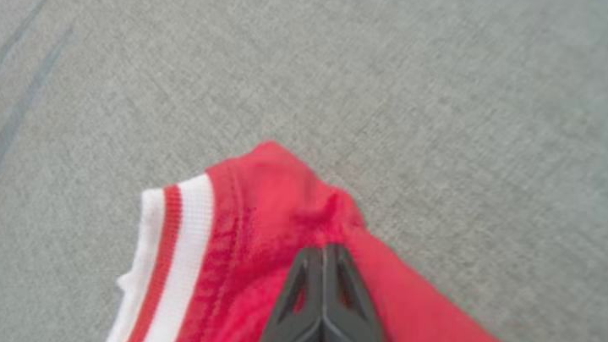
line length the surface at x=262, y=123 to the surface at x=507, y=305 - 8.2 cm
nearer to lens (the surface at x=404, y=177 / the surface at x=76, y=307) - The surface at x=404, y=177
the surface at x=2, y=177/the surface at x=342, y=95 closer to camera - The surface at x=342, y=95
